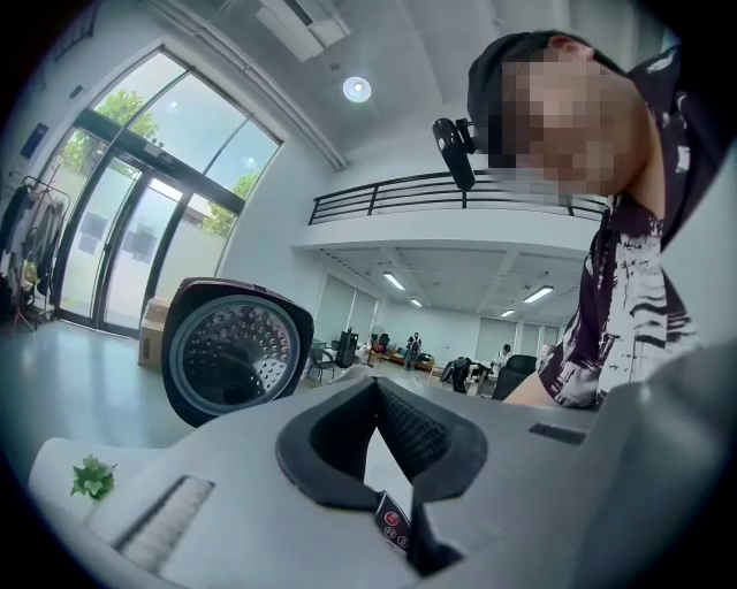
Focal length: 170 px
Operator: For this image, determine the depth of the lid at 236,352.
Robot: 24.6 cm
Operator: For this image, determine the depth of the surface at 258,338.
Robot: 27.4 cm
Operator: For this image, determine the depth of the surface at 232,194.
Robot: 238.3 cm
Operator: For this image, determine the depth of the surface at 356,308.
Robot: 588.0 cm
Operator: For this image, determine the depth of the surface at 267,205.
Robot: 286.8 cm
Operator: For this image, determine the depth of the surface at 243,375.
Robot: 25.9 cm
